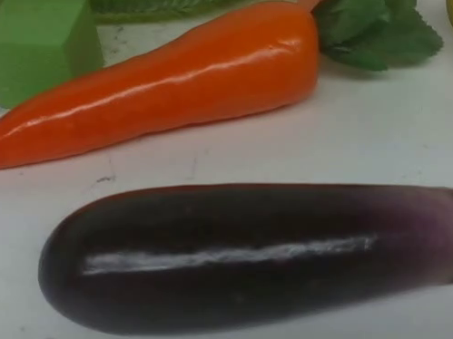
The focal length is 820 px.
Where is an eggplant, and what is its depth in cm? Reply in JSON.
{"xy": [177, 259], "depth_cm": 23.5}
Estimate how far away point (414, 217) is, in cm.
24.5
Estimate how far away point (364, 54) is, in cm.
32.8
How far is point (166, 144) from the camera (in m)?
0.32
